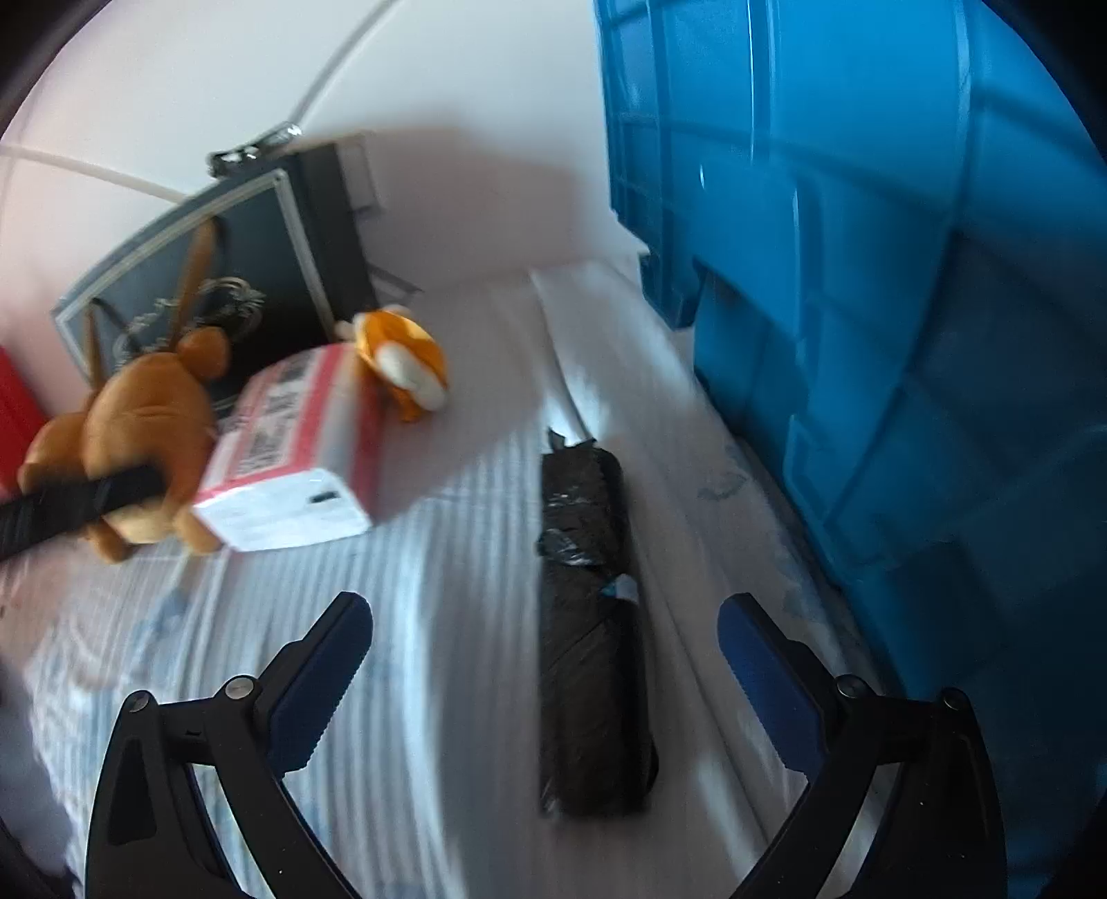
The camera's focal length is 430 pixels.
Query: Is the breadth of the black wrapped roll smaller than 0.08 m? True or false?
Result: true
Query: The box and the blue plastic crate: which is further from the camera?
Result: In this photo, of the box and the blue plastic crate, the more distant one is the box.
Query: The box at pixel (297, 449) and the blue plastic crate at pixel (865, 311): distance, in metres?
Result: The distance separating the box and the blue plastic crate is roughly 0.198 m.
